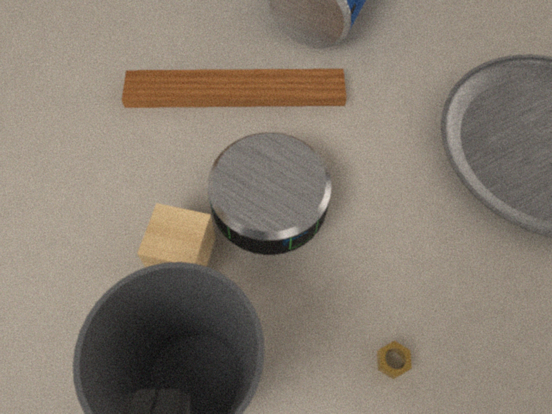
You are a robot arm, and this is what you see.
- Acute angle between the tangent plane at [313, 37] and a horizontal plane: 90 degrees
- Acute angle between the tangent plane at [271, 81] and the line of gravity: 90 degrees
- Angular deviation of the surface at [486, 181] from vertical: 89 degrees
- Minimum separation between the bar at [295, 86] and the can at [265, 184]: 1.9 in
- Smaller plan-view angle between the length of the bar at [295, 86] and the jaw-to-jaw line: 1 degree
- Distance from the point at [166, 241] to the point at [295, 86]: 6.8 in
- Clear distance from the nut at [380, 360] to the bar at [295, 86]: 7.6 in
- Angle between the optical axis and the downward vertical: 27 degrees
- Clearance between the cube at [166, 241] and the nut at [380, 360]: 4.9 in
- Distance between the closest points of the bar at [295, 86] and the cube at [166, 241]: 4.2 in
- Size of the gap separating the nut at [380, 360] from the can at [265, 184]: 3.4 in
